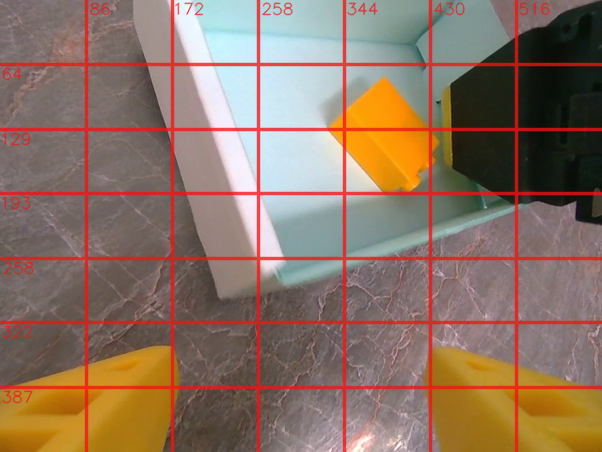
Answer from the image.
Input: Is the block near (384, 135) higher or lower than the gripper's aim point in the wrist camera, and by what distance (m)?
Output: Up by 0.040 metres.
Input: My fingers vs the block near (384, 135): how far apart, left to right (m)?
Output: Right by 0.033 metres.
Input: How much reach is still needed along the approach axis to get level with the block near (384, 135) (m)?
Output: About 0.081 metres.
